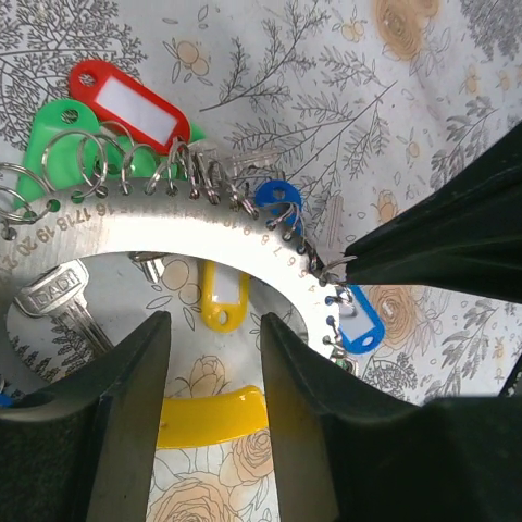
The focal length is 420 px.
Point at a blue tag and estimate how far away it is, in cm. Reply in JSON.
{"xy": [362, 328], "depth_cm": 20.4}
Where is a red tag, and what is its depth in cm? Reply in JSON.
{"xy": [113, 95], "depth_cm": 15.7}
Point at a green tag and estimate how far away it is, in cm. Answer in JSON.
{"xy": [62, 114], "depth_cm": 14.5}
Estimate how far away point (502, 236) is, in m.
0.118
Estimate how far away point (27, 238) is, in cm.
13.3
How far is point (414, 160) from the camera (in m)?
0.250
